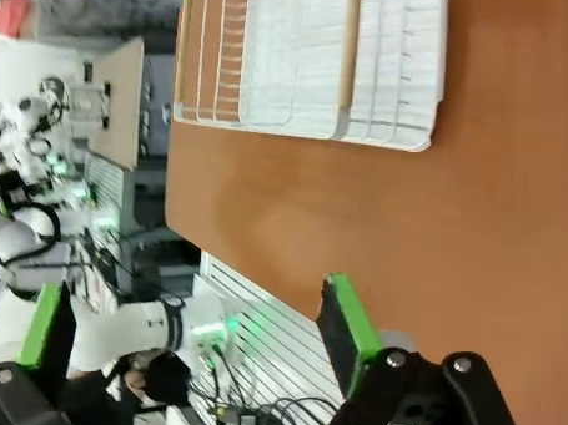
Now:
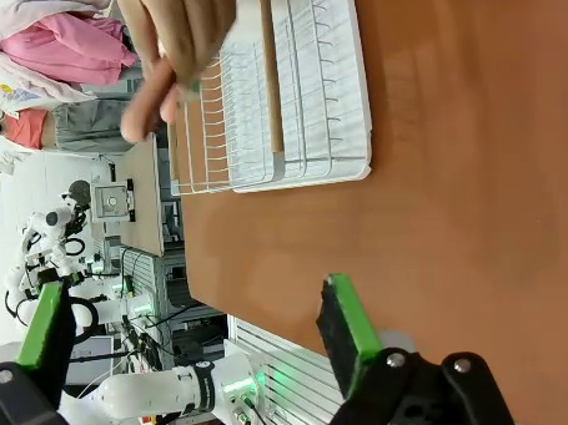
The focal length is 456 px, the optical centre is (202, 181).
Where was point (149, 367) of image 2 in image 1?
[105, 283]
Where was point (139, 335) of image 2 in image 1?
[98, 249]
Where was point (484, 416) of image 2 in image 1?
on the gripper
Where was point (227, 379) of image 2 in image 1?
[197, 321]
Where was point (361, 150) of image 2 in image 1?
[426, 120]
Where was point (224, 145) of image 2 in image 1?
[239, 71]
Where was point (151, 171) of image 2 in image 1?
[133, 79]
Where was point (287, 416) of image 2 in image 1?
[255, 369]
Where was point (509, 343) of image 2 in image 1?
[551, 373]
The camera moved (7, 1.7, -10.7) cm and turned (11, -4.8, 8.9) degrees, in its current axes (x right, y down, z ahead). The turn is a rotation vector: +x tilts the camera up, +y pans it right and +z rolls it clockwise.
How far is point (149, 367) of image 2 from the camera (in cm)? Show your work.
Match in image 1: (105, 283)
Lens distortion: too large to triangulate
Depth ≈ 220.5 cm
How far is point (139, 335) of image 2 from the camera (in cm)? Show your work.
Match in image 1: (98, 249)
Lens distortion: too large to triangulate
Depth ≈ 222.9 cm
